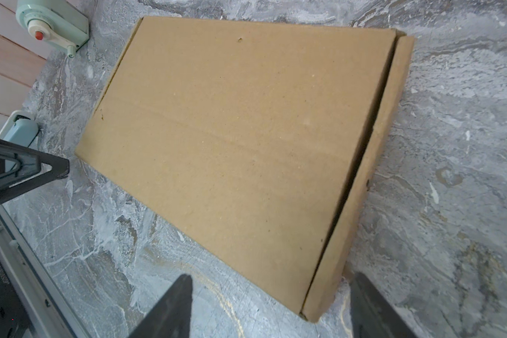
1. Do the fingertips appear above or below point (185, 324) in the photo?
above
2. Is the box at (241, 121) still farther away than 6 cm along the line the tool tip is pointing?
yes
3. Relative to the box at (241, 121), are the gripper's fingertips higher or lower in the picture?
lower
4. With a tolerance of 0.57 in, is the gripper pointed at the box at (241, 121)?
no
